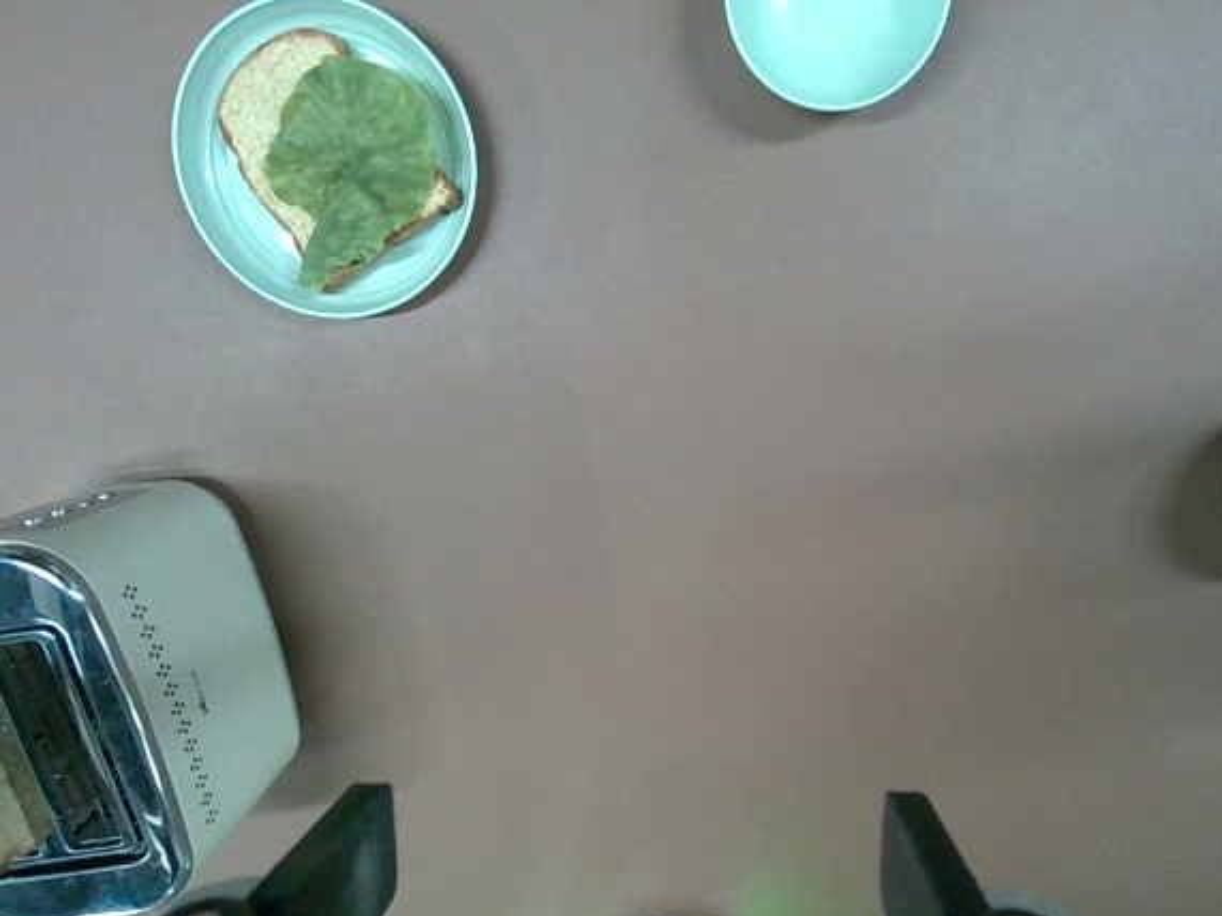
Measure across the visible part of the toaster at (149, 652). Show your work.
Real size ≈ 27.8 cm
Opposite edges: (149, 482), (149, 908)
Size in pixels = 908 - 482 = 426 px
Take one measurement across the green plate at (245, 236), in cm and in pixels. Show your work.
Real size ≈ 19.9 cm
Opposite edges: (174, 159), (476, 159)
Size in pixels = 476 - 174 = 302 px
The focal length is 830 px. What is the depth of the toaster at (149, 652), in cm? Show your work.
Distance from the camera = focal length × real size / size in pixels = 830 × 27.8 / 426 = 54.2 cm
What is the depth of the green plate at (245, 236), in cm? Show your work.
Distance from the camera = focal length × real size / size in pixels = 830 × 19.9 / 302 = 54.7 cm
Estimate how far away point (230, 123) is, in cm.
53.8
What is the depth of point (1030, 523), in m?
0.632
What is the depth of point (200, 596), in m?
0.555
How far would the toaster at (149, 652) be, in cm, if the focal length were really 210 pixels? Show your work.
Distance from the camera = focal length × real size / size in pixels = 210 × 27.8 / 426 = 13.7 cm
